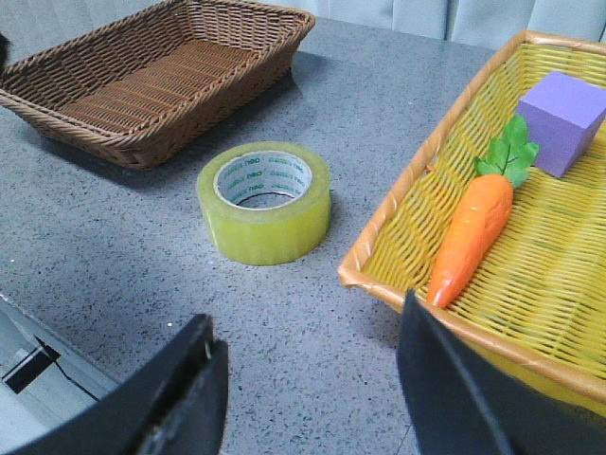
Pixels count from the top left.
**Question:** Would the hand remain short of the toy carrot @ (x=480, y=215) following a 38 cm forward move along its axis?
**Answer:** nope

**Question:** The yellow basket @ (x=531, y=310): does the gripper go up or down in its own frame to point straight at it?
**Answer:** down

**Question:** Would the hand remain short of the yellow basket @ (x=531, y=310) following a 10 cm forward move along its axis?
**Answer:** yep

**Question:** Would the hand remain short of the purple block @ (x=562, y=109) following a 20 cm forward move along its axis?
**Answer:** yep

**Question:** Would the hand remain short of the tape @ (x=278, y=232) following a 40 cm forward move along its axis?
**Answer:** nope

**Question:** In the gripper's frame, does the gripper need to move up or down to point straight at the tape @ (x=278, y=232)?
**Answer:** down

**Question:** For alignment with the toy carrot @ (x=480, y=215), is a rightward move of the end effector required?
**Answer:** yep

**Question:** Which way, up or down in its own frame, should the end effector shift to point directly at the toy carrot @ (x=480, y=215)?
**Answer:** down

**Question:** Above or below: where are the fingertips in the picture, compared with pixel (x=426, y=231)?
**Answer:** below

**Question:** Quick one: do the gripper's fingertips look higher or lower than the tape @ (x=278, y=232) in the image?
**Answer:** lower

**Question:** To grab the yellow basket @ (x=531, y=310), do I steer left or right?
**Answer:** right

